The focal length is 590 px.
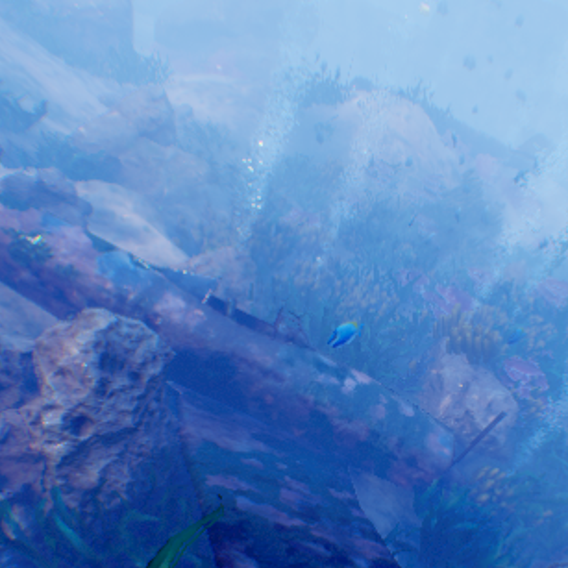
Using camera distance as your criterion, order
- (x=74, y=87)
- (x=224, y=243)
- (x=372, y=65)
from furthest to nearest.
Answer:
(x=372, y=65), (x=74, y=87), (x=224, y=243)

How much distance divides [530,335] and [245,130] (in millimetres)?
12919

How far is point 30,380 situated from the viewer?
320 inches

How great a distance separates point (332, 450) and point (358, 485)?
72 centimetres

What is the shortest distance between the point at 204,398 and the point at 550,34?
4584 centimetres

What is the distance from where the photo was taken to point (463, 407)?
1105 cm

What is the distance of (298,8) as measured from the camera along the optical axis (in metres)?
37.2

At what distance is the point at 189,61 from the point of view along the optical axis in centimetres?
3209

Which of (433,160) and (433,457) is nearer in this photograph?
(433,457)

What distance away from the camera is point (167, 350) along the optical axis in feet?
24.8

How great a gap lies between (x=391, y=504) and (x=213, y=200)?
457 inches

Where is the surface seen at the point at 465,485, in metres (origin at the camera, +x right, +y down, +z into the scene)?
(3.13, 3.47, 9.47)

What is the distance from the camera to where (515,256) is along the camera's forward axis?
75.2 ft

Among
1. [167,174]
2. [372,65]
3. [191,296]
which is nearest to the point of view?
[191,296]

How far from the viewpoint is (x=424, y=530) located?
794 centimetres

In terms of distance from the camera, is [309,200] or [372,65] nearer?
[309,200]

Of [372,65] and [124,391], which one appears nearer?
[124,391]

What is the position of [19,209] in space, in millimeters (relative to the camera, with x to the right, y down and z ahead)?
(-3481, -867, 9122)

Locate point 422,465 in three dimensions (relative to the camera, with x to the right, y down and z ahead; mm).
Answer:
(2325, 3041, 9364)

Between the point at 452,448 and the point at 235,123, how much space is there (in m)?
16.1

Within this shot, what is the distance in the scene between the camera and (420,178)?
22890 millimetres

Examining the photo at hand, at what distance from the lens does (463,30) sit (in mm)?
47550

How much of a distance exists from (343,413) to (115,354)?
373 cm
